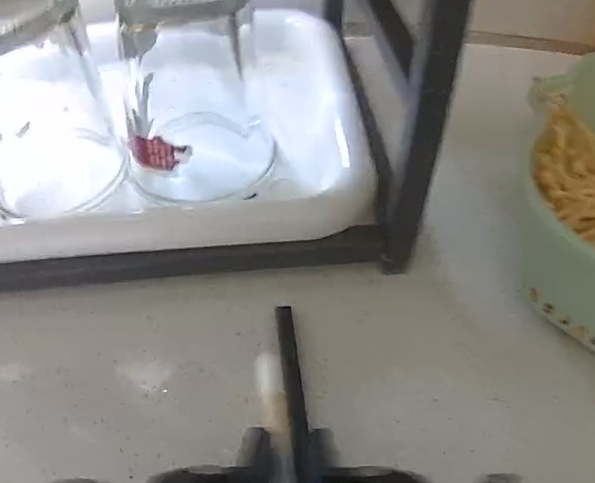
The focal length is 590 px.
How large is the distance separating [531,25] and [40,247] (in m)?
0.30

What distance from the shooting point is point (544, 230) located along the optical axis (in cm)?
15.8

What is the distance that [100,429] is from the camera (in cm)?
17.7

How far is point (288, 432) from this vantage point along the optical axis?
17.7cm

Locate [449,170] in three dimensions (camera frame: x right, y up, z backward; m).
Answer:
(0.067, 0.032, -0.260)

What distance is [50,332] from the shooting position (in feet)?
0.65

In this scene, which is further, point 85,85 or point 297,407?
point 85,85

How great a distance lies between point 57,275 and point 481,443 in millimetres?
159

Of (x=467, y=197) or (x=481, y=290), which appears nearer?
(x=481, y=290)

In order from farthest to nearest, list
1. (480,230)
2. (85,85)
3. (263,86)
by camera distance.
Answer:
(263,86)
(480,230)
(85,85)

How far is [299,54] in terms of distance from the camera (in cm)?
28.0

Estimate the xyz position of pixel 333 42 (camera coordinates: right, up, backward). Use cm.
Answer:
(1.8, 9.8, -28.1)

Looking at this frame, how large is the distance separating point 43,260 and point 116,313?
0.115 ft

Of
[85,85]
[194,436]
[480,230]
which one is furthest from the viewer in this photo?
[480,230]

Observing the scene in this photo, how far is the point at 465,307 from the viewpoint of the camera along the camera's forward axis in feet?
0.70

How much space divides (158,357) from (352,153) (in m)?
0.10

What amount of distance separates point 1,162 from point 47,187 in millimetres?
27

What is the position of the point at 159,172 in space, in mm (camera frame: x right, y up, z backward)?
(-51, 26, -219)

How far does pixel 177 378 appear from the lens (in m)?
0.19

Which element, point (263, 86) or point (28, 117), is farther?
point (263, 86)

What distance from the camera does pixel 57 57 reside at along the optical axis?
0.646 feet

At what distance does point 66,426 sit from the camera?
17.7 cm

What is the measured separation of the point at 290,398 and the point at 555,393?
9.3cm
